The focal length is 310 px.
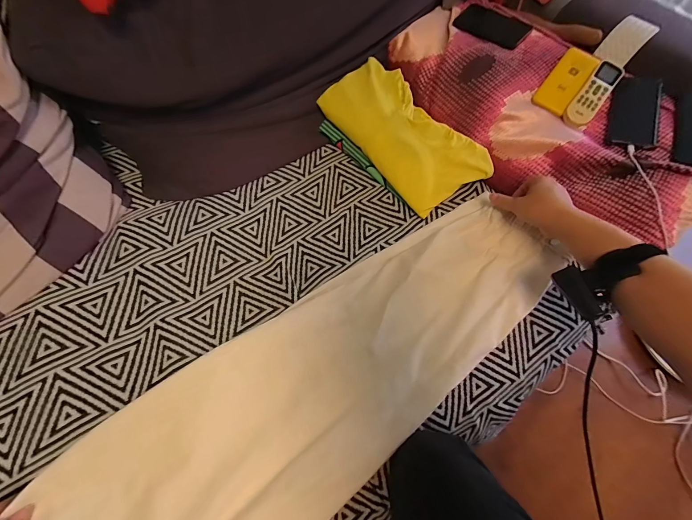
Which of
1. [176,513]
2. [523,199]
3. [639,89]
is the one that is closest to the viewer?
[176,513]

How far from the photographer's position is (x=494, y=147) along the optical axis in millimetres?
604

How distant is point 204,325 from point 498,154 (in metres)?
0.639

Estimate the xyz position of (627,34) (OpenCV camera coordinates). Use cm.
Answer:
(56.7, -45.5, 61.6)

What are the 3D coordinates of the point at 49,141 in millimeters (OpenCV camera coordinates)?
(-499, -200, 514)

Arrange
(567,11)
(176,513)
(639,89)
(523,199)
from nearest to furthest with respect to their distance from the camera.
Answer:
(176,513), (523,199), (639,89), (567,11)

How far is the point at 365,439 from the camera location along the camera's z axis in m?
0.441

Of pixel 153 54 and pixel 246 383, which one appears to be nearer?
pixel 246 383

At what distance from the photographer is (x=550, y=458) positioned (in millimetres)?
813

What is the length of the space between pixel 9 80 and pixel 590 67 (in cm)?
98.8

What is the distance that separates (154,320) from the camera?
526mm

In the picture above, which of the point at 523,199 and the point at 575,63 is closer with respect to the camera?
the point at 523,199

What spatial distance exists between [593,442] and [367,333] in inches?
33.25

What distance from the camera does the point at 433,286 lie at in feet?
1.691

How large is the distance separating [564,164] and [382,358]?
48.1 centimetres

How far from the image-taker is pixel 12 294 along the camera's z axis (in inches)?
19.21

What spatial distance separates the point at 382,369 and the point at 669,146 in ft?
2.092

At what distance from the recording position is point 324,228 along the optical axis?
24.62 inches

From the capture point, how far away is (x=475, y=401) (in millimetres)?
489

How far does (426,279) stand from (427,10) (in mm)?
671

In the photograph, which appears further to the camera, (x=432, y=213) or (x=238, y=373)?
(x=432, y=213)

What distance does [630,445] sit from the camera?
0.824 metres

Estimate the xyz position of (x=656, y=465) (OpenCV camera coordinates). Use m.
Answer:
(0.814, 0.538, 0.802)
